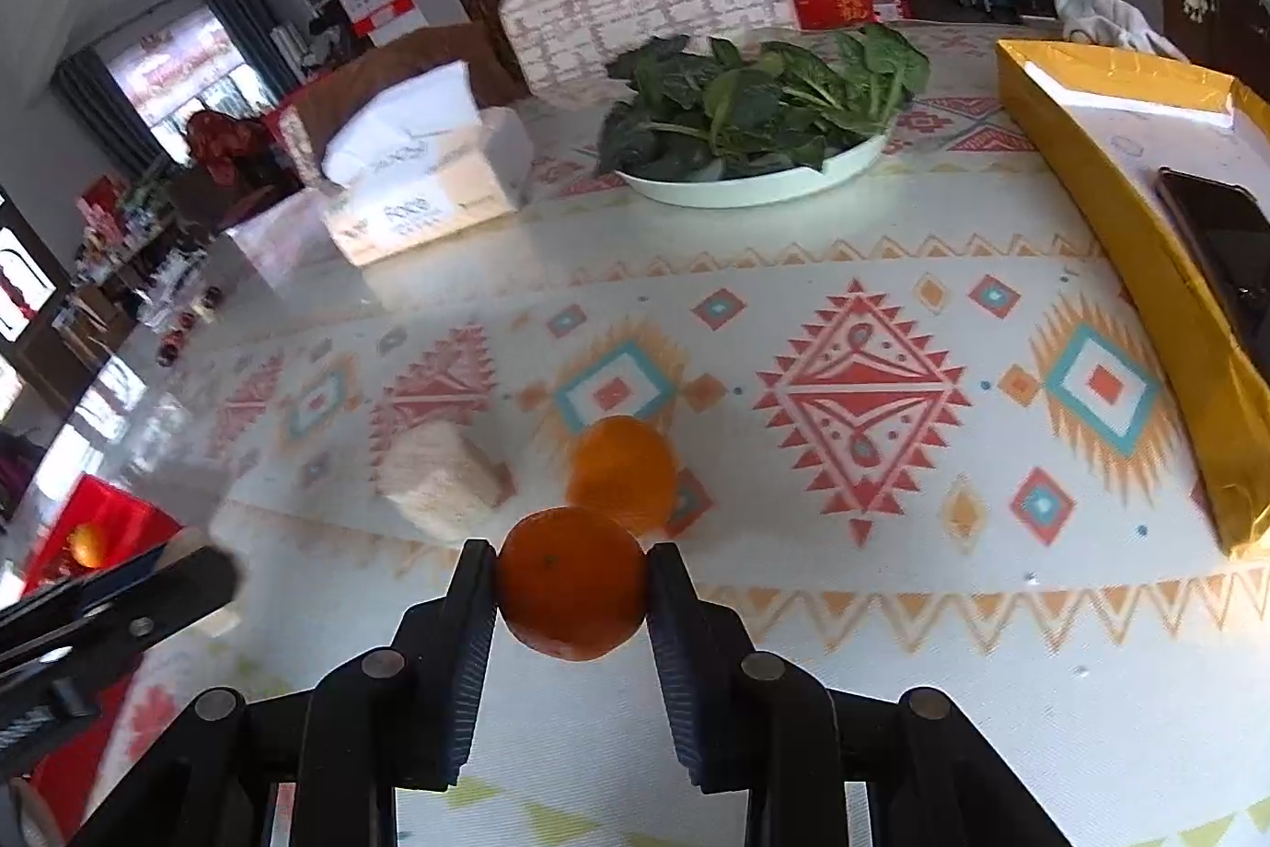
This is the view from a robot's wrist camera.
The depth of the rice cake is 18.0 centimeters.
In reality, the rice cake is 4.2 centimeters wide.
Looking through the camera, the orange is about 10.5 centimeters away.
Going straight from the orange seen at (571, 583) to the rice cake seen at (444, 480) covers 8.5 centimeters.
